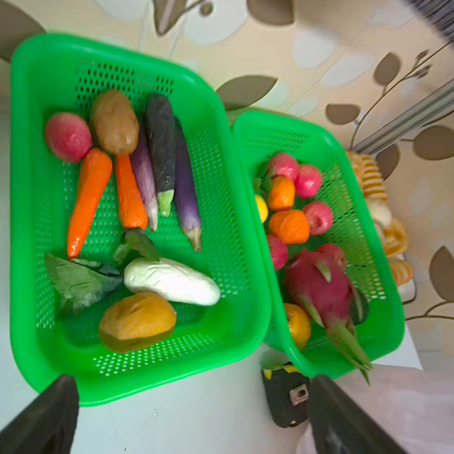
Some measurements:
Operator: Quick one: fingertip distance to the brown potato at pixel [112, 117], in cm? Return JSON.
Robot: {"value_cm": 32.9}
